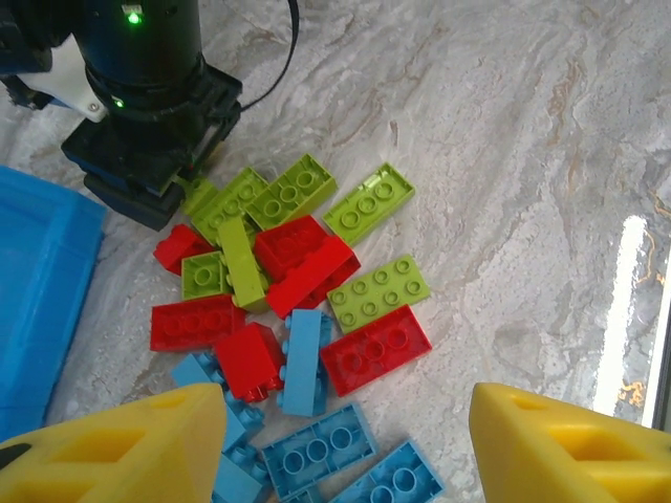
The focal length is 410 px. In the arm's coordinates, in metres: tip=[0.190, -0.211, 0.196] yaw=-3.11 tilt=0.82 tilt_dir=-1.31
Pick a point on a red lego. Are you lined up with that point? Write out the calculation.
Red lego: at (390, 341)
Spot straight below the gripper: (414, 402)
Gap right in the image ≈ -0.011 m
Gap up in the image ≈ 0.036 m
Image right, in the arm's axes = (cos(yaw), sin(yaw)) = (cos(-3.11), sin(-3.11)) = (-1.000, -0.032)
Image up, in the arm's axes = (-sin(yaw), cos(yaw)) = (0.032, -1.000)
Move = gap right · image right + gap up · image up = -0.011 · (-1.000, -0.032) + 0.036 · (0.032, -1.000) = (0.012, -0.036) m
Target = tip + move = (0.190, -0.211) + (0.012, -0.036) = (0.202, -0.247) m
Distance to move = √(0.012² + (-0.036)²) = 0.038 m
Lined up (within 0.02 m)? 0.038 ≥ 0.02, so no
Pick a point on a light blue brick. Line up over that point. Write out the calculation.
Light blue brick: at (304, 374)
Spot straight below the gripper: (414, 402)
Gap right in the image ≈ -0.062 m
Gap up in the image ≈ 0.016 m
Image right, in the arm's axes = (cos(yaw), sin(yaw)) = (cos(-3.11), sin(-3.11)) = (-1.000, -0.032)
Image up, in the arm's axes = (-sin(yaw), cos(yaw)) = (0.032, -1.000)
Move = gap right · image right + gap up · image up = -0.062 · (-1.000, -0.032) + 0.016 · (0.032, -1.000) = (0.063, -0.014) m
Target = tip + move = (0.190, -0.211) + (0.063, -0.014) = (0.253, -0.225) m
Distance to move = √(0.063² + (-0.014)²) = 0.065 m
Already lined up (within 0.02 m)? 0.065 ≥ 0.02, so no
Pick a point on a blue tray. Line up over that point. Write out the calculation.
Blue tray: at (49, 271)
Spot straight below the gripper: (414, 402)
Gap right in the image ≈ -0.243 m
Gap up in the image ≈ 0.086 m
Image right, in the arm's axes = (cos(yaw), sin(yaw)) = (cos(-3.11), sin(-3.11)) = (-1.000, -0.032)
Image up, in the arm's axes = (-sin(yaw), cos(yaw)) = (0.032, -1.000)
Move = gap right · image right + gap up · image up = -0.243 · (-1.000, -0.032) + 0.086 · (0.032, -1.000) = (0.246, -0.078) m
Target = tip + move = (0.190, -0.211) + (0.246, -0.078) = (0.436, -0.289) m
Distance to move = √(0.246² + (-0.078)²) = 0.258 m
Already lined up (within 0.02 m)? 0.258 ≥ 0.02, so no
